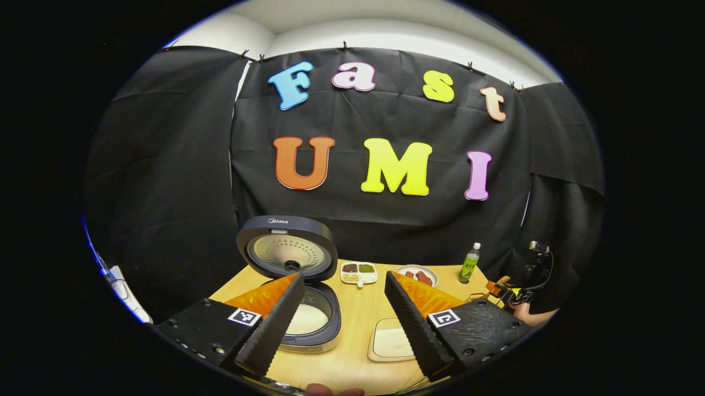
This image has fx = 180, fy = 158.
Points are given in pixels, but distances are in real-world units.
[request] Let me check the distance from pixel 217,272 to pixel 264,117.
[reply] roughly 101.9 centimetres
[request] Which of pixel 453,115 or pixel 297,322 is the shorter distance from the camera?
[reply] Pixel 297,322 is closer.
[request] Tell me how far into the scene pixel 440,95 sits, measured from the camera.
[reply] It's 67.2 centimetres away.
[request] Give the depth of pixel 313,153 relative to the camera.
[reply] 81.1 centimetres or so.
